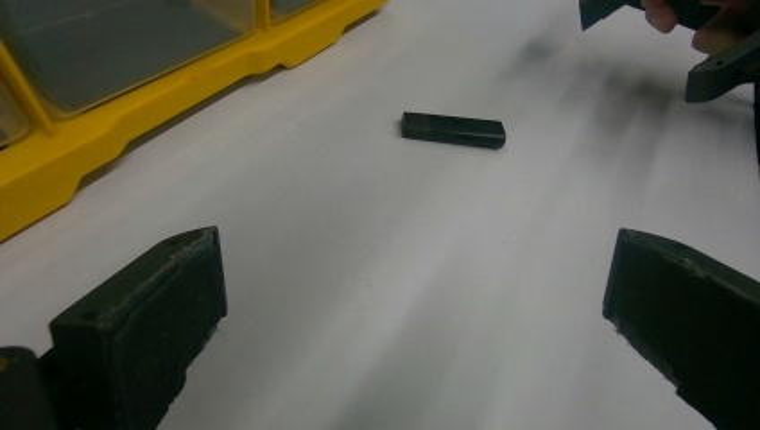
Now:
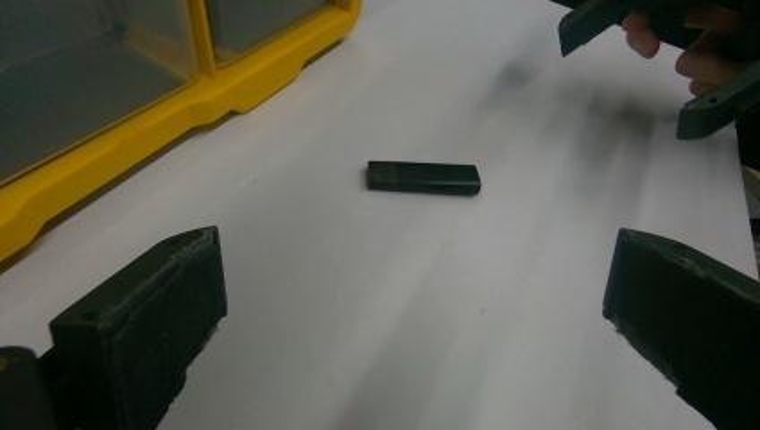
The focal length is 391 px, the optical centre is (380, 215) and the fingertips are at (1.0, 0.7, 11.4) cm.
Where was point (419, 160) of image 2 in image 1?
[450, 114]
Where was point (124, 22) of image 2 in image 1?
out of view
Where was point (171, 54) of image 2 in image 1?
[230, 9]
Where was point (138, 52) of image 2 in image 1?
[202, 6]
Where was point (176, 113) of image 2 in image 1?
[236, 59]
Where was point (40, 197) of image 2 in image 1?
[127, 118]
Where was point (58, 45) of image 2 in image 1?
out of view
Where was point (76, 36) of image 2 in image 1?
out of view
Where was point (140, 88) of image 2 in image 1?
[207, 34]
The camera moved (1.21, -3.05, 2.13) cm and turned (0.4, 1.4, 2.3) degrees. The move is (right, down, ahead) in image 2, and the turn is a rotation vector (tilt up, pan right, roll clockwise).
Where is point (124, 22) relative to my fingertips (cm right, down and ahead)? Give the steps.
Match in image 1: out of view, so can't triangulate
Depth by eye ≈ 15.2 cm
Right of the camera ≈ -10.1 cm
Down from the camera ≈ -7.6 cm
From the fingertips = (right, down, depth) - fingertips = (-10.1, -7.6, 15.2) - (1.0, 0.7, 11.4) = (-11.1, -8.3, 3.8) cm
If I closed now, would that point be between the fingertips? no
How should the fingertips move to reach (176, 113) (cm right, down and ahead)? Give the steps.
Match in image 1: (236, 59)
Lens distortion: small
Corrected for the turn = (236, 59) rotated by (-0.4, -1.4, -2.3) degrees = (219, 67)
Parallax in y = 67 - 113 = -46 px
Pixels from centre = 67 - 215 = -148 px
Depth = (focal length · move down - pixels from centre · move ahead) / parallax = (391 · (-3.05) - (-148) · 2.13) / (-46) = (-1192.55 - (-315.24)) / (-46) = -877.31 / (-46) = 19.1 cm
Right of the camera = (x - centre x) · depth / focal length = (176 - 380) · 19.1 / 391 = -10.0 cm
Down from the camera = (y - centre y) · depth / focal length = (113 - 215) · 19.1 / 391 = -5.0 cm
From the fingertips = (right, down, depth) - fingertips = (-10.0, -5.0, 19.1) - (1.0, 0.7, 11.4) = (-11.0, -5.7, 7.7) cm
If I closed now, would that point be between the fingertips? no
